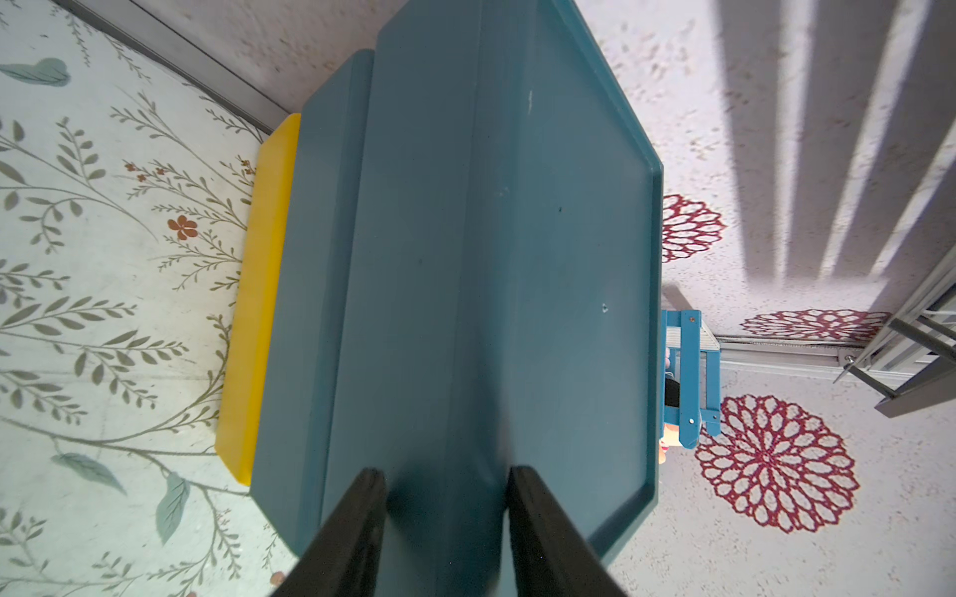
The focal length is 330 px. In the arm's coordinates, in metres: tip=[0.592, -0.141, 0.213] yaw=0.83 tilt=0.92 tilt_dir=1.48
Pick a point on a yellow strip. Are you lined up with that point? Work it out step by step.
Yellow strip: at (237, 432)
Where the gripper would land if lowered vertically: (455, 484)
Gap right in the picture ~ -0.019 m
Gap up in the picture ~ -0.016 m, ignoring height (the point only appears above the landing spot because of the viewpoint)
Picture right, in the arm's axes = (cos(yaw), sin(yaw)) = (cos(0.83), sin(0.83)) = (0.675, 0.738)
Picture up, in the arm's axes = (-sin(yaw), cos(yaw)) = (-0.738, 0.675)
Move = gap right * picture right + gap up * picture up = -0.019 * (0.675, 0.738) + (-0.016) * (-0.738, 0.675) = (-0.001, -0.025) m
New position = tip + move = (0.592, -0.141) + (-0.001, -0.025) = (0.591, -0.166) m
Distance to move = sqrt((-0.001)**2 + (-0.025)**2) = 0.025 m
Lined up (within 0.02 m)? 0.025 >= 0.02, so no
